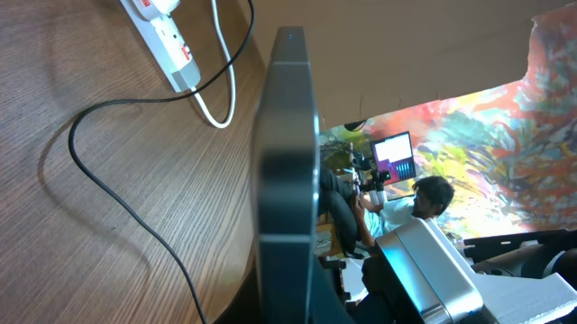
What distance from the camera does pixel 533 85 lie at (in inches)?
83.99

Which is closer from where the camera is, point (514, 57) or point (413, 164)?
point (514, 57)

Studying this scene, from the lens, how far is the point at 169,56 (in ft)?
1.31

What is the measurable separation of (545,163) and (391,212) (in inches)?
62.64

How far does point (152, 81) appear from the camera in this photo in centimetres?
38.9

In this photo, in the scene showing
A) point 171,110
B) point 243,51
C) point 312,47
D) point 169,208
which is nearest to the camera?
point 169,208

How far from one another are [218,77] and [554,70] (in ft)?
8.41

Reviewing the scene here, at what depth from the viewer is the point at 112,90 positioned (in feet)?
1.07

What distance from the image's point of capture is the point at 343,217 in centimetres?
172.7

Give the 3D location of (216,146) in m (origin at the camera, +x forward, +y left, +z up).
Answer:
(0.508, 0.126, 0.029)

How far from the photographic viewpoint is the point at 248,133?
63.5 centimetres

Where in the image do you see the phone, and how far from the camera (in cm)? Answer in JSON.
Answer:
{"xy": [287, 154], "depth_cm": 4.6}

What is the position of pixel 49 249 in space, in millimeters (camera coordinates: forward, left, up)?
(237, 197, -71)

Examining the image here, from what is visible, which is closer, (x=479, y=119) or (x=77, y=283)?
(x=77, y=283)

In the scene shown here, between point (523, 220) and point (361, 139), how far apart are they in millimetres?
1682

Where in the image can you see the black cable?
(107,189)

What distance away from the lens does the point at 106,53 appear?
1.078 ft

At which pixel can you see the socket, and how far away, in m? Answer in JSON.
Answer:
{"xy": [162, 26], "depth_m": 0.392}

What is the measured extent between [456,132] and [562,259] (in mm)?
2568

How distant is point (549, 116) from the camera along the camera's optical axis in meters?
2.20
